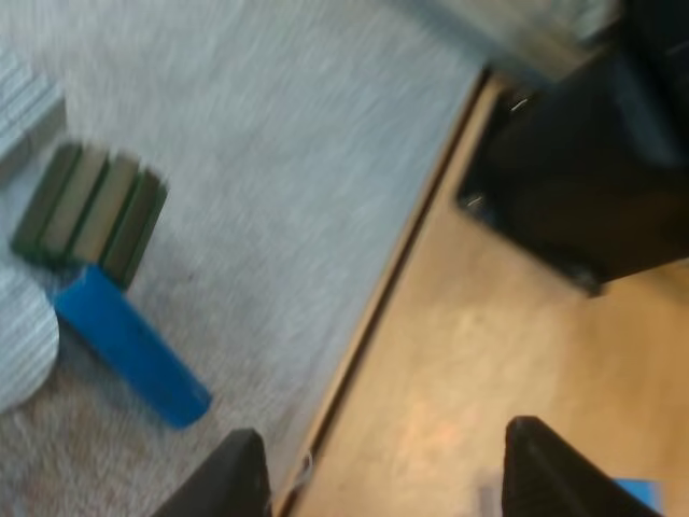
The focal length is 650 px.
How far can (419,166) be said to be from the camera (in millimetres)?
308

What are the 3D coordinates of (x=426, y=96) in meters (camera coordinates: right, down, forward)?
(0.034, -0.086, 0.323)

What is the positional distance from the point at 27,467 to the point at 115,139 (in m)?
0.122

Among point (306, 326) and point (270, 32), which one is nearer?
point (306, 326)

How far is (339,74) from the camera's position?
0.306 meters

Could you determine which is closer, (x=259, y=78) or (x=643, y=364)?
(x=259, y=78)

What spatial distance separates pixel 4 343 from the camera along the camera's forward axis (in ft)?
0.626

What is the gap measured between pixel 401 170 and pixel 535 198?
6.2 centimetres

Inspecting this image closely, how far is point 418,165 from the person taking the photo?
1.009 ft

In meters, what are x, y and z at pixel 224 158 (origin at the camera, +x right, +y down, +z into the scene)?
(-0.055, -0.046, 0.269)

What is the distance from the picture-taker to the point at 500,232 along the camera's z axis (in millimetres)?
316

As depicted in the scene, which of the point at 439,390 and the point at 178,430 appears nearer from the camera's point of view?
the point at 178,430

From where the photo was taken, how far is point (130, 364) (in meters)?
0.204

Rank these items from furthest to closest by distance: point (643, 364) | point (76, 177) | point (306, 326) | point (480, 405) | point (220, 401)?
point (643, 364) → point (480, 405) → point (306, 326) → point (220, 401) → point (76, 177)

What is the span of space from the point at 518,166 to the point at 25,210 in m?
0.199

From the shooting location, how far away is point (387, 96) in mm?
313

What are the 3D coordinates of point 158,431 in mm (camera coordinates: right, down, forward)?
(-68, 55, 226)

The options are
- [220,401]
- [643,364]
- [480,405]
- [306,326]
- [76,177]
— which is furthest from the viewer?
[643,364]

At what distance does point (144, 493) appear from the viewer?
0.218m

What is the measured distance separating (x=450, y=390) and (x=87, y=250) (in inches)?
6.18

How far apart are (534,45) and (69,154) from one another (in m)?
0.242

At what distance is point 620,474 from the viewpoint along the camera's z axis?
1.018ft

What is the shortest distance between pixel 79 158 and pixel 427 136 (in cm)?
16.3
